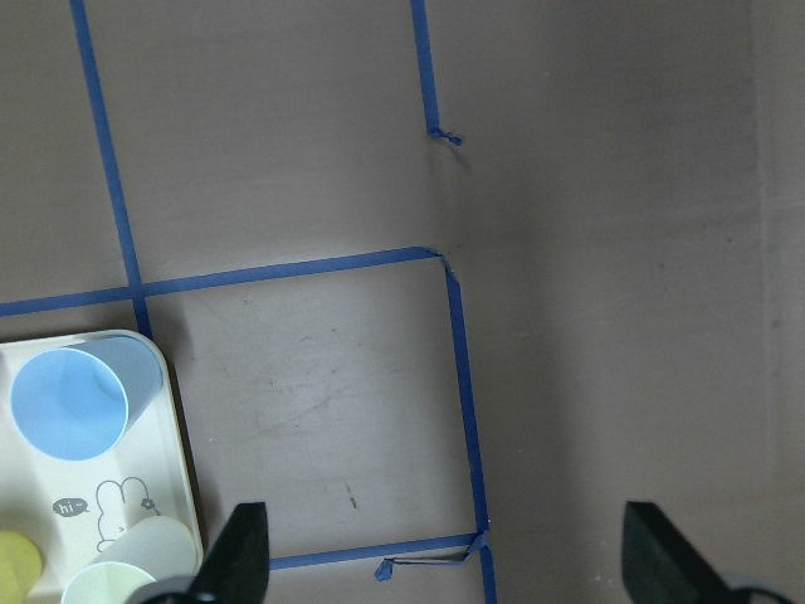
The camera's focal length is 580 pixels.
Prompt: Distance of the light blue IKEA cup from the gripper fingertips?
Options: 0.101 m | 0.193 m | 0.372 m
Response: 0.372 m

